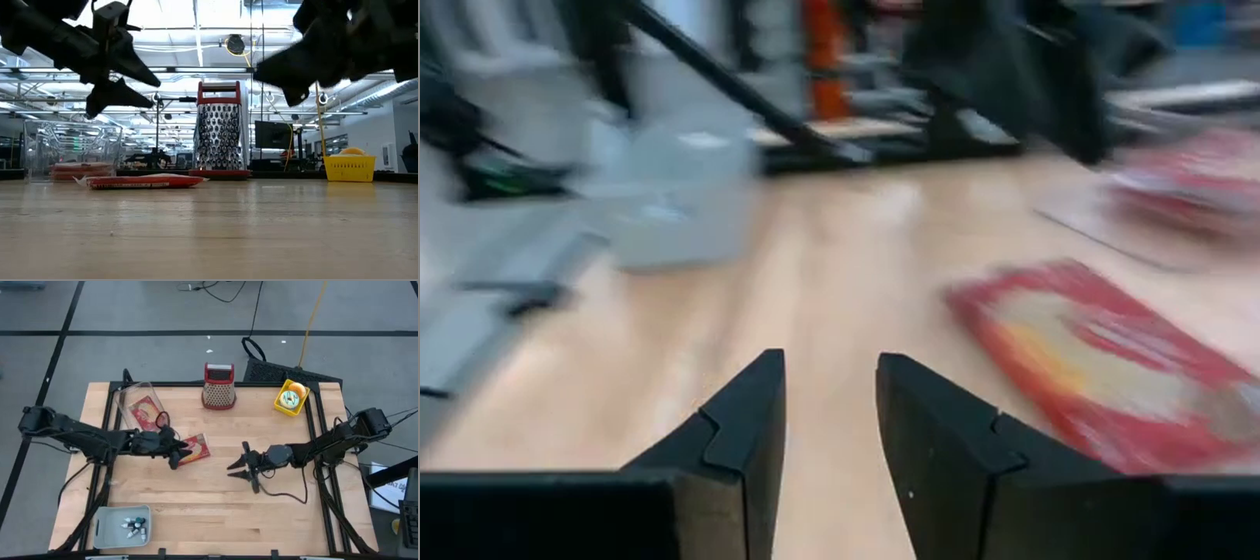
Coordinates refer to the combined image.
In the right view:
Give the lateral move that would center the gripper on the packet at column 1103, row 366.
Right: 6.3 inches
fingertips to the packet at column 1103, row 366, forward component along the tool axis only?
About 5.3 inches
